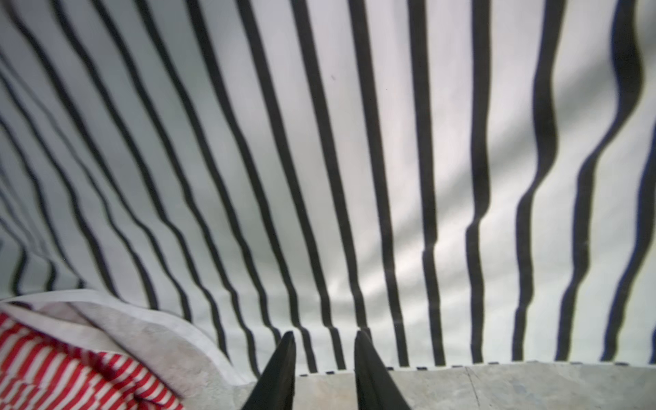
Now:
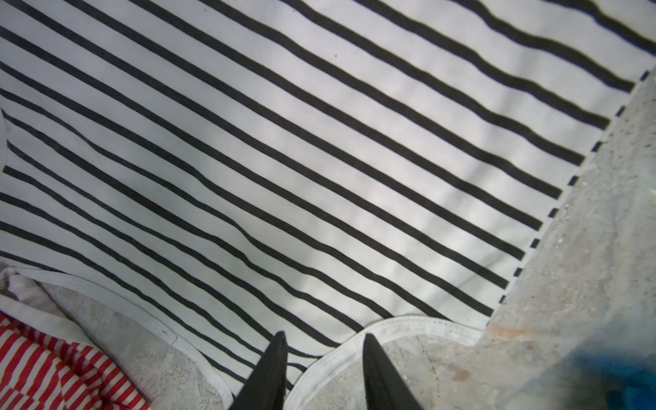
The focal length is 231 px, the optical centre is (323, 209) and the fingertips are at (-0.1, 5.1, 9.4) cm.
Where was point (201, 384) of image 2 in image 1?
[236, 398]
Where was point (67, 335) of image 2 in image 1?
[93, 344]
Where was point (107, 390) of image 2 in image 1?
[141, 391]
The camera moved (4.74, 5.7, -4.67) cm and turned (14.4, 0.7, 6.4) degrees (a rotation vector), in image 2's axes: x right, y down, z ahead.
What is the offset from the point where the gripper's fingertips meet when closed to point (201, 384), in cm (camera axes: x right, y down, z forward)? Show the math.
Same point in image 1: (236, 398)
Lens distortion: small
Corrected for the turn = (236, 398) rotated by (-14.4, -0.7, -6.4) degrees = (237, 538)
Disparity in y = 538 - 384 = 154 px
Pixels from centre = 538 - 209 = 329 px
Depth = (focal length * move down - pixels from centre * move ahead) / disparity = (231 * 5.7 - 329 * (-4.67)) / 154 = (1316.7 - (-1536.43)) / 154 = 2853.13 / 154 = 18.5 cm
Right of the camera ~ -9.8 cm
Down from the camera ~ 13.1 cm
From the fingertips = (right, down, depth) - fingertips = (-9.8, 13.1, 18.5) - (-0.1, 5.1, 9.4) = (-9.7, 8.0, 9.1) cm
Between the fingers? no
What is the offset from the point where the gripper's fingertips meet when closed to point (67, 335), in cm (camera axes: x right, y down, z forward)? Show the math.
Same point in image 1: (93, 344)
Lens distortion: small
Corrected for the turn = (93, 344) rotated by (-14.4, -0.7, -6.4) degrees = (56, 475)
Disparity in y = 475 - 335 = 140 px
Pixels from centre = 475 - 209 = 266 px
Depth = (focal length * move down - pixels from centre * move ahead) / disparity = (231 * 5.7 - 266 * (-4.67)) / 140 = (1316.7 - (-1242.22)) / 140 = 2558.92 / 140 = 18.3 cm
Right of the camera ~ -20.5 cm
Down from the camera ~ 9.4 cm
From the fingertips = (right, down, depth) - fingertips = (-20.5, 9.4, 18.3) - (-0.1, 5.1, 9.4) = (-20.4, 4.3, 8.9) cm
Between the fingers? no
